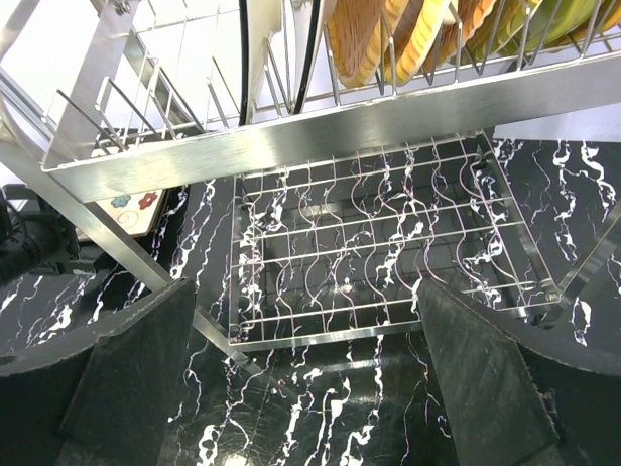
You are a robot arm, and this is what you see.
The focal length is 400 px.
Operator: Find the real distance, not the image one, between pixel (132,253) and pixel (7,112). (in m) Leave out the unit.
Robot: 0.122
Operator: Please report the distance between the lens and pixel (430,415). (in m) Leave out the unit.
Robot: 0.439
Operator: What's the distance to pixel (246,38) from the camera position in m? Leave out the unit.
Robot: 0.170
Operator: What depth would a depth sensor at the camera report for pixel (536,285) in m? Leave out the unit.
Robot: 0.489
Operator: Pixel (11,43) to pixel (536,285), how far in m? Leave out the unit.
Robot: 0.550
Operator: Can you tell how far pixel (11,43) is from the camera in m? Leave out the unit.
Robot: 0.211
